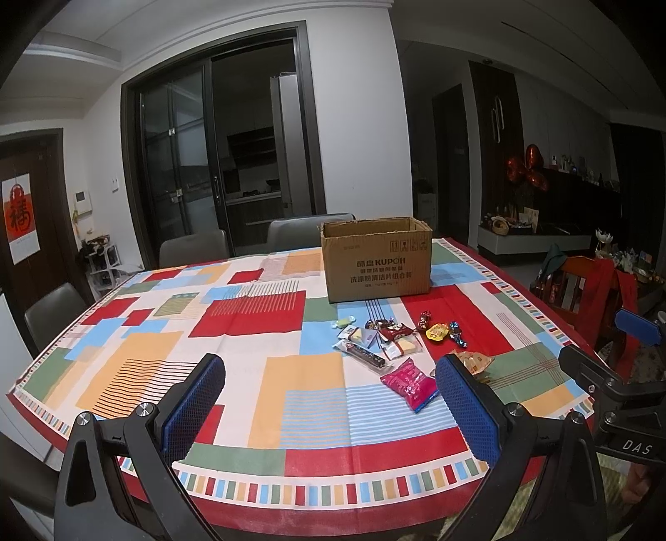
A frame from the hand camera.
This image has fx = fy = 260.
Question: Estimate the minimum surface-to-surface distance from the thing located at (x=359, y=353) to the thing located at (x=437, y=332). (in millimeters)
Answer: around 100 millimeters

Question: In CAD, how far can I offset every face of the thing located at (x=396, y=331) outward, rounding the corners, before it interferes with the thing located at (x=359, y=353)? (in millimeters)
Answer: around 50 millimeters

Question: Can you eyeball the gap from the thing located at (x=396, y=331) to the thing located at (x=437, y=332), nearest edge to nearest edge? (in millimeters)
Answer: around 24 millimeters

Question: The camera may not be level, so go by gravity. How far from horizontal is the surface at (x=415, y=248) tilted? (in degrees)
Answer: around 89 degrees

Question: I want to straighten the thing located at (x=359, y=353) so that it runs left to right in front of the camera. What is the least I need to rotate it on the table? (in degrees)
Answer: around 43 degrees

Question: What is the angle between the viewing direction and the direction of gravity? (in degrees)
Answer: around 68 degrees

